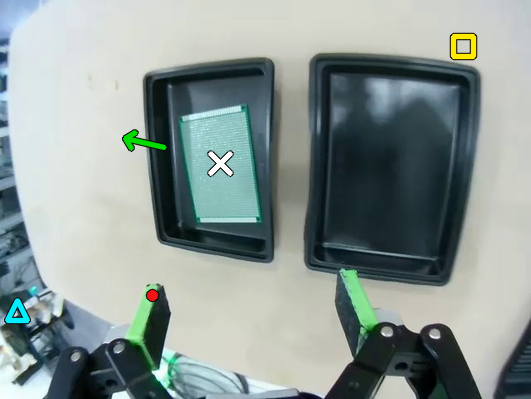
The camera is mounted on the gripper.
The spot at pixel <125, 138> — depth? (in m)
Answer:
About 0.341 metres
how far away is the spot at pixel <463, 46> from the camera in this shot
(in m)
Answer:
About 0.194 metres
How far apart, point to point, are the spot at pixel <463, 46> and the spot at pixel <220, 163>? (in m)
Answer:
About 0.262 metres
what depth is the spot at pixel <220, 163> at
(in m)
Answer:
About 0.306 metres
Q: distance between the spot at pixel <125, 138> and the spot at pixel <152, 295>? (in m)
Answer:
About 0.278 metres
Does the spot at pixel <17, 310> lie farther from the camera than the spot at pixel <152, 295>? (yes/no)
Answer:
Yes
